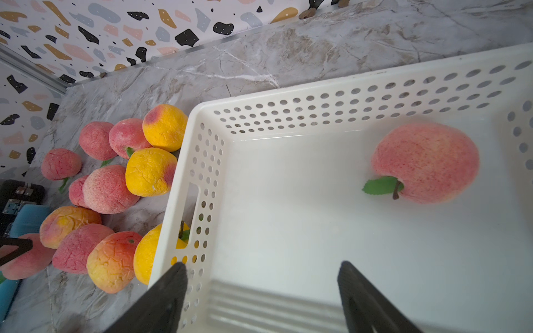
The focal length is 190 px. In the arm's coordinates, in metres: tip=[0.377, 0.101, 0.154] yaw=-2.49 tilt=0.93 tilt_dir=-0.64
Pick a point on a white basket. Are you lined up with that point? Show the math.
White basket: at (287, 217)
Spot straight below the gripper: (305, 262)
Error right in the picture ≈ -0.018 m
Error up in the picture ≈ 0.046 m
Picture right, in the arm's axes = (cos(yaw), sin(yaw)) = (cos(-2.49), sin(-2.49)) = (-0.795, -0.606)
Picture up, in the arm's axes = (-sin(yaw), cos(yaw)) = (0.606, -0.795)
Move = error right × picture right + error up × picture up = -0.018 × (-0.795, -0.606) + 0.046 × (0.606, -0.795) = (0.042, -0.026) m
New position = tip + move = (0.377, 0.101) + (0.042, -0.026) = (0.419, 0.075) m
Length of the move = √(0.042² + (-0.026)²) = 0.049 m
Lined up (within 0.02 m)? 0.049 ≥ 0.02, so no
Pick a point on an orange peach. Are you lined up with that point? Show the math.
Orange peach: at (110, 260)
Spot straight below the gripper: (305, 262)
Error right in the picture ≈ -0.232 m
Error up in the picture ≈ -0.001 m
Picture right, in the arm's axes = (cos(yaw), sin(yaw)) = (cos(-2.49), sin(-2.49)) = (-0.795, -0.606)
Picture up, in the arm's axes = (-sin(yaw), cos(yaw)) = (0.606, -0.795)
Move = error right × picture right + error up × picture up = -0.232 × (-0.795, -0.606) + (-0.001) × (0.606, -0.795) = (0.184, 0.141) m
New position = tip + move = (0.377, 0.101) + (0.184, 0.141) = (0.561, 0.242) m
Length of the move = √(0.184² + 0.141²) = 0.232 m
Lined up (within 0.02 m)? 0.232 ≥ 0.02, so no
